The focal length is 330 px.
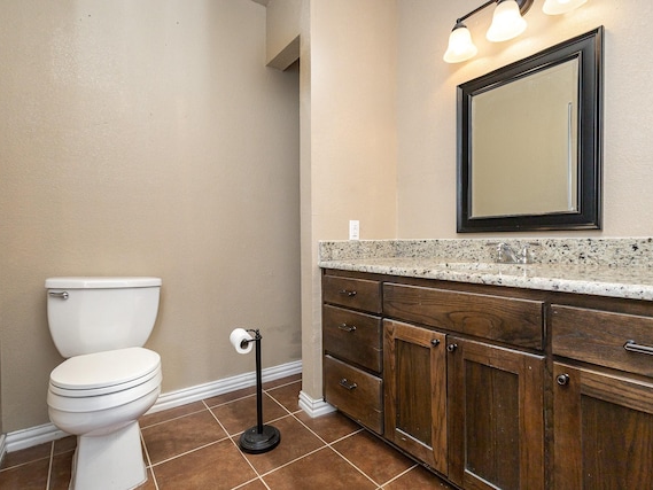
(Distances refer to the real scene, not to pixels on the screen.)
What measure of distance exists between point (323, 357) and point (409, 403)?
1.97 ft

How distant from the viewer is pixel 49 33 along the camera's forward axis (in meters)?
1.57

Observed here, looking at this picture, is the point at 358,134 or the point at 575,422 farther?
the point at 358,134

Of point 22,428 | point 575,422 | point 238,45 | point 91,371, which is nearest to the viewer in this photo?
point 575,422

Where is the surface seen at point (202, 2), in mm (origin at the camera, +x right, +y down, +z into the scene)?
(-733, -1432, 1962)

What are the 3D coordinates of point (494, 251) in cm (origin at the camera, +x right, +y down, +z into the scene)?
(80, 3, 157)

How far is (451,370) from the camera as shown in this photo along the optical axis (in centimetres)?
116

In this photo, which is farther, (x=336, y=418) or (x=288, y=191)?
(x=288, y=191)

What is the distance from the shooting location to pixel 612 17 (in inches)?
48.7

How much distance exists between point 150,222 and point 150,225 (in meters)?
0.02

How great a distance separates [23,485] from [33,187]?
125cm

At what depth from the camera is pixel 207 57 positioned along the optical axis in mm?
1987

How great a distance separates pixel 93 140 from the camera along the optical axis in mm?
1677

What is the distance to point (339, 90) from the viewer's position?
185cm

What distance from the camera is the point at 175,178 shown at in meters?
1.90

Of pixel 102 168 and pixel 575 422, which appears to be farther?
pixel 102 168

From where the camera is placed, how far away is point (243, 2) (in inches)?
82.9

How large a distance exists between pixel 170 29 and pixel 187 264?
1335 mm

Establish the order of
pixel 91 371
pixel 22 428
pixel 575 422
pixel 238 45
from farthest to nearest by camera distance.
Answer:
pixel 238 45 → pixel 22 428 → pixel 91 371 → pixel 575 422

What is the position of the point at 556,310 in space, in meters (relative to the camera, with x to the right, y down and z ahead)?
(0.63, 0.18, 0.90)

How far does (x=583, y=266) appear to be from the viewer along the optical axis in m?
1.25

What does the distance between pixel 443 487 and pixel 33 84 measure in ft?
8.11

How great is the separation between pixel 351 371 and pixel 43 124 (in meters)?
1.88
